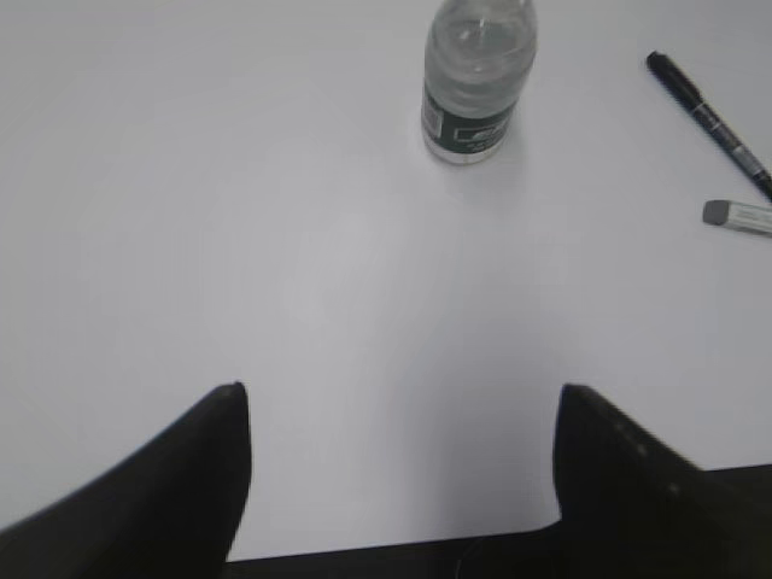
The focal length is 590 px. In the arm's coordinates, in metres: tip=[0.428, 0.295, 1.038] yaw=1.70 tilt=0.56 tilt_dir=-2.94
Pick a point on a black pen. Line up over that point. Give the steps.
Black pen: at (664, 66)
Where the gripper would land: (409, 400)
Error right in the picture ≈ 0.174 m
Error up in the picture ≈ 0.228 m
Picture right, in the arm's axes = (cos(yaw), sin(yaw)) = (cos(1.70), sin(1.70)) = (-0.129, 0.992)
Picture up, in the arm's axes = (-sin(yaw), cos(yaw)) = (-0.992, -0.129)
Move = error right · picture right + error up · picture up = 0.174 · (-0.129, 0.992) + 0.228 · (-0.992, -0.129) = (-0.249, 0.143) m
New position = tip + move = (0.428, 0.295) + (-0.249, 0.143) = (0.179, 0.438) m
Length of the move = √((-0.249)² + 0.143²) = 0.287 m
Lined up before the move (within 0.02 m)? 0.287 ≥ 0.02, so no
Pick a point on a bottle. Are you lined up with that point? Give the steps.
Bottle: at (480, 45)
Where the gripper would land: (409, 400)
Error right in the picture ≈ 0.035 m
Error up in the picture ≈ 0.173 m
Picture right, in the arm's axes = (cos(yaw), sin(yaw)) = (cos(1.70), sin(1.70)) = (-0.129, 0.992)
Picture up, in the arm's axes = (-sin(yaw), cos(yaw)) = (-0.992, -0.129)
Move = error right · picture right + error up · picture up = 0.035 · (-0.129, 0.992) + 0.173 · (-0.992, -0.129) = (-0.176, 0.012) m
New position = tip + move = (0.428, 0.295) + (-0.176, 0.012) = (0.252, 0.307) m
Length of the move = √((-0.176)² + 0.012²) = 0.176 m
Lined up (within 0.02 m)? 0.176 ≥ 0.02, so no
